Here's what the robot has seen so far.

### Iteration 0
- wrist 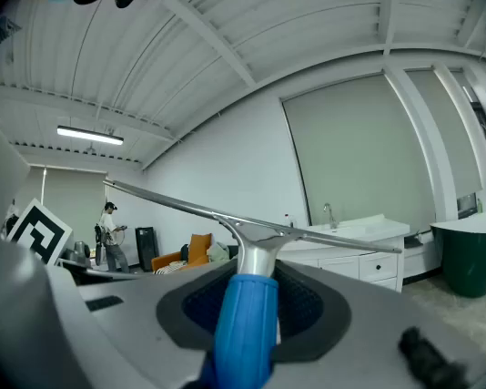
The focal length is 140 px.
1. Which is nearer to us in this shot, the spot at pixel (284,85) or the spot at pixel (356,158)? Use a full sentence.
For the spot at pixel (284,85) versus the spot at pixel (356,158), closer to the camera is the spot at pixel (356,158).
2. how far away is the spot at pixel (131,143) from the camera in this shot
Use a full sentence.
The photo places the spot at pixel (131,143) at a depth of 2.69 metres.
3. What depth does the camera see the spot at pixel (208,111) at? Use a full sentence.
From the viewpoint of this photo, the spot at pixel (208,111) is 2.10 metres away.

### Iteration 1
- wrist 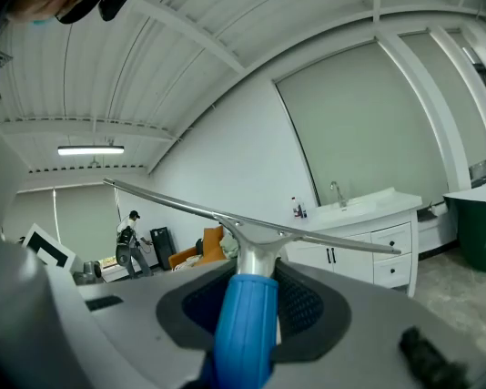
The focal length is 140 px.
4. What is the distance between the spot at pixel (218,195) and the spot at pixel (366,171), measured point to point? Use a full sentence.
The Euclidean distance from the spot at pixel (218,195) to the spot at pixel (366,171) measures 2.00 metres.
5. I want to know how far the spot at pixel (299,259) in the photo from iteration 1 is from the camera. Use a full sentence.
The range from the camera to the spot at pixel (299,259) in the photo from iteration 1 is 1.00 metres.

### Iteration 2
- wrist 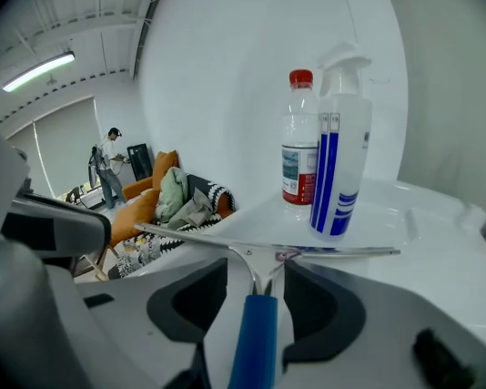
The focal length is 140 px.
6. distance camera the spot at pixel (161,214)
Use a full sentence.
From where the picture was taken, the spot at pixel (161,214) is about 0.96 metres away.
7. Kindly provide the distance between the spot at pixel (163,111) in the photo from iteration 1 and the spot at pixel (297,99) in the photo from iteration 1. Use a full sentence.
As the crow flies, the spot at pixel (163,111) in the photo from iteration 1 to the spot at pixel (297,99) in the photo from iteration 1 is 2.21 metres.
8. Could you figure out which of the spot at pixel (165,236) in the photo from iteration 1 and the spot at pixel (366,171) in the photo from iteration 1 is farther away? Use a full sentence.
Of the two, the spot at pixel (165,236) in the photo from iteration 1 and the spot at pixel (366,171) in the photo from iteration 1, the farther is the spot at pixel (165,236) in the photo from iteration 1.
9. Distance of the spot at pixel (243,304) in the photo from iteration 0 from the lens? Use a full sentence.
From where the picture was taken, the spot at pixel (243,304) in the photo from iteration 0 is about 0.06 metres away.
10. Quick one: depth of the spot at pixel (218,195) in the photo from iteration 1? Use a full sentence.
The photo places the spot at pixel (218,195) in the photo from iteration 1 at a depth of 2.17 metres.
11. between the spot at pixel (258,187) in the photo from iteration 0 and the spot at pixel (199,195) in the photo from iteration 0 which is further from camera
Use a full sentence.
For the spot at pixel (258,187) in the photo from iteration 0 versus the spot at pixel (199,195) in the photo from iteration 0, the deeper object is the spot at pixel (199,195) in the photo from iteration 0.
